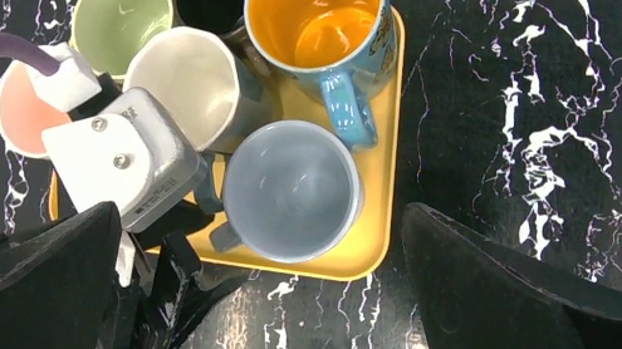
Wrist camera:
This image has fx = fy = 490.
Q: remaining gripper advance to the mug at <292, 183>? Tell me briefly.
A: That'd be 13.7 centimetres.
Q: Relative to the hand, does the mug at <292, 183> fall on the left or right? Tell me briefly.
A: Right!
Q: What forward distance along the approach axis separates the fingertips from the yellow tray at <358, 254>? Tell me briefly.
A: I'd say 10.0 centimetres.
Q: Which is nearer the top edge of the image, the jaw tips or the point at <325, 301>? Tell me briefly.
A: The jaw tips are closer to the top edge than the point at <325, 301>.
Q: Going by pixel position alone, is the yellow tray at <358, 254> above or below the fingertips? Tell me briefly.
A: The yellow tray at <358, 254> appears below the fingertips in the photo.
